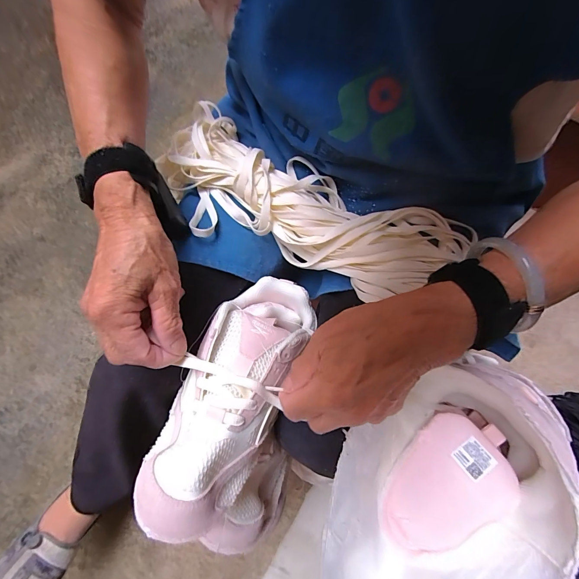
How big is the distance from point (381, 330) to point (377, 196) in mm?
179

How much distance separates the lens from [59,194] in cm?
83.9

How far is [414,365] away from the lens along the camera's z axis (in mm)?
204

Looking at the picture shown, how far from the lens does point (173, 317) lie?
245 millimetres

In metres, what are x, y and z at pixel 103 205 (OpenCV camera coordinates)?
(-0.139, -0.063, 0.236)

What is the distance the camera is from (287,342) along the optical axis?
27.4 cm

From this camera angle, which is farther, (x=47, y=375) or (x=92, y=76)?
(x=47, y=375)

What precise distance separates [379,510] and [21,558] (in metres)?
0.513

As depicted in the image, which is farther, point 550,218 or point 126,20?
point 126,20

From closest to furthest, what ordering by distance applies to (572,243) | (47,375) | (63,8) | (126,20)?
(572,243), (63,8), (126,20), (47,375)

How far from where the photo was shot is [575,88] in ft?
0.677

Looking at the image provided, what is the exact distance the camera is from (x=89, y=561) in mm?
562

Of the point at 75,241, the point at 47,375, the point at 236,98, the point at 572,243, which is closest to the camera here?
the point at 572,243

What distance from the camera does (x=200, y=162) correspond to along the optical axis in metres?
0.328

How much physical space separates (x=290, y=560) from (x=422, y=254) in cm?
56.2

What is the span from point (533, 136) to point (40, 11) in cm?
172.0

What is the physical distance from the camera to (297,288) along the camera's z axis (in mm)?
331

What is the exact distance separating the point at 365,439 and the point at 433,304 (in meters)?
0.137

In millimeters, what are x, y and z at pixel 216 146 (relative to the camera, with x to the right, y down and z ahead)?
(-76, -148, 329)

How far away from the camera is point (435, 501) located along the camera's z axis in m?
0.251

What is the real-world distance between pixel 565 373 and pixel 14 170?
57.01 inches

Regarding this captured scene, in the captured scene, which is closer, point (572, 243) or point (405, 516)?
point (572, 243)

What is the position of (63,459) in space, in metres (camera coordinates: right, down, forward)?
(-0.434, 0.326, 0.610)
